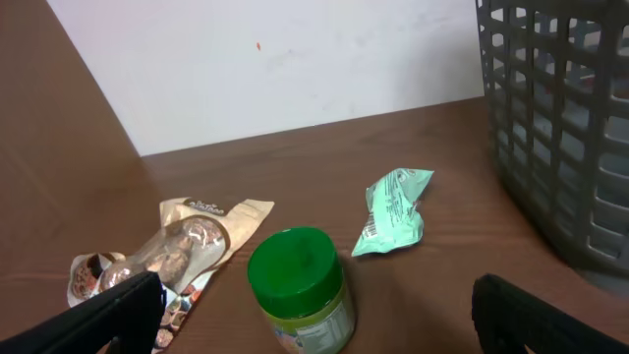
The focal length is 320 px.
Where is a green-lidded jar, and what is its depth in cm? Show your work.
Pixel: (296, 269)
Edges: (262, 308), (344, 279)
Apparent size = √((344 − 262)² + (308 − 279)²) = 87 px
Physical size ≈ 6.1 cm
Depth = focal length × physical size ÷ apparent size = 320 × 6.1 ÷ 87 = 22.4 cm
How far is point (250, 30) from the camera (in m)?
0.56
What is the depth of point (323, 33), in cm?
54.4
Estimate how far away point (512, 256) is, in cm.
28.1
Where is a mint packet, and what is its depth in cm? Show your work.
Pixel: (394, 226)
Edges: (368, 209), (420, 218)
Apparent size = √((420 − 368)² + (218 − 209)²) = 53 px
Physical size ≈ 4.9 cm
Depth = focal length × physical size ÷ apparent size = 320 × 4.9 ÷ 53 = 29.6 cm
